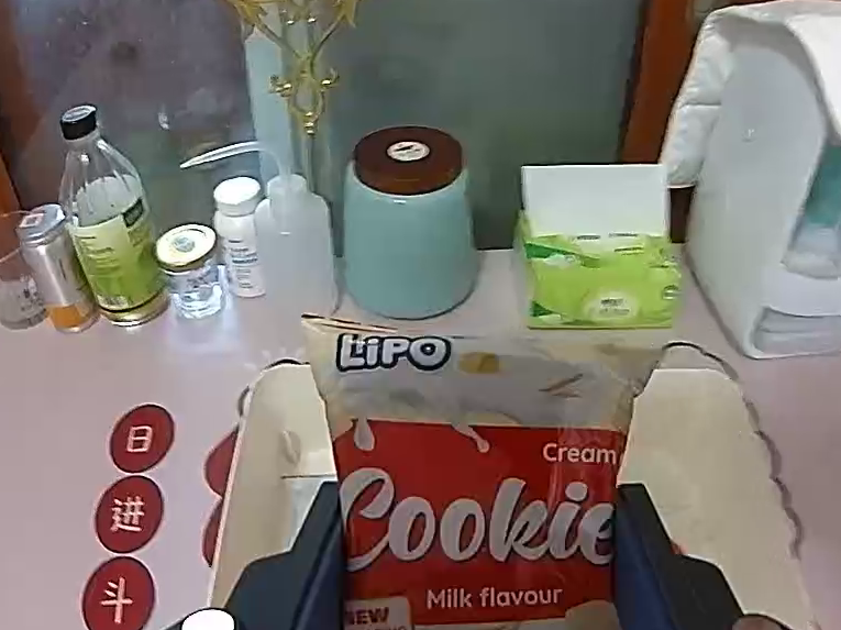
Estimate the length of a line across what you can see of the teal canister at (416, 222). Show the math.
True size ≈ 10.2 cm
Opposite edges: (342, 226), (472, 220)
Size in the image = √((472 − 342)² + (226 − 220)²) = 130 px
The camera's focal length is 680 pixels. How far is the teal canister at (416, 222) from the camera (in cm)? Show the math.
Depth = focal length × true size ÷ size in the image = 680 × 10.2 ÷ 130 = 53.4 cm
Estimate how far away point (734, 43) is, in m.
0.462
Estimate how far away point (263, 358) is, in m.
0.530
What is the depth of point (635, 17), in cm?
53.0
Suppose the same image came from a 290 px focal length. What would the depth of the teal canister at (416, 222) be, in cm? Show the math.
Depth = focal length × true size ÷ size in the image = 290 × 10.2 ÷ 130 = 22.8 cm
